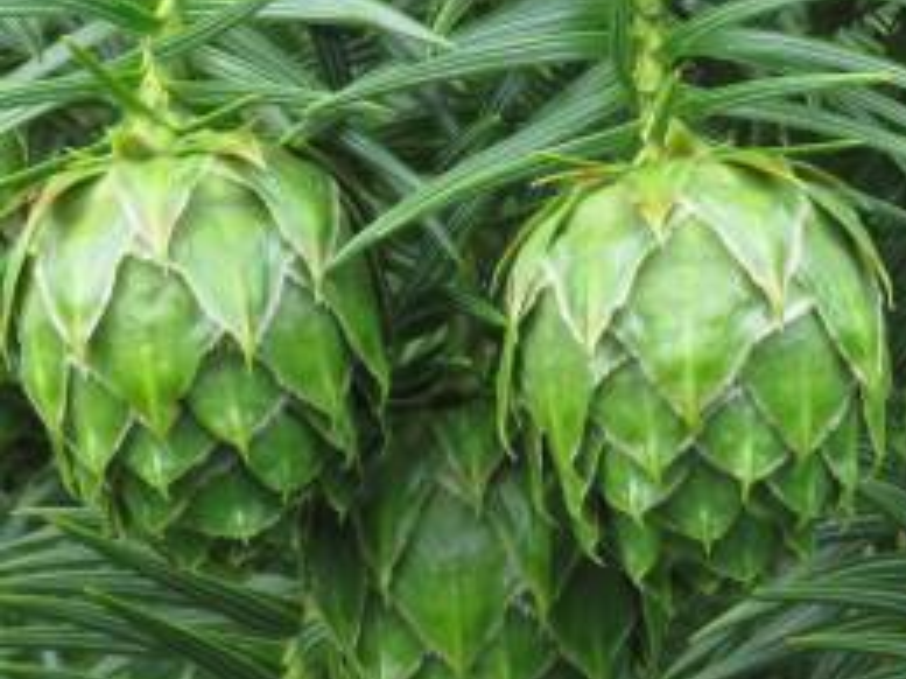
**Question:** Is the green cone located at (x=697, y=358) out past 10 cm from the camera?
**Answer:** Yes

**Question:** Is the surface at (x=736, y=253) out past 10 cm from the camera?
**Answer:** Yes

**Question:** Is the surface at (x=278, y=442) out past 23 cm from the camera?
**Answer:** Yes

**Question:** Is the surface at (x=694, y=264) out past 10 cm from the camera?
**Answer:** Yes

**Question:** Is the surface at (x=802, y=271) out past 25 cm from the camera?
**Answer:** Yes

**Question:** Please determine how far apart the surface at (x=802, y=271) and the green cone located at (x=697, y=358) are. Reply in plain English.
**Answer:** The direct distance between the surface at (x=802, y=271) and the green cone located at (x=697, y=358) works out to 1.3 cm.

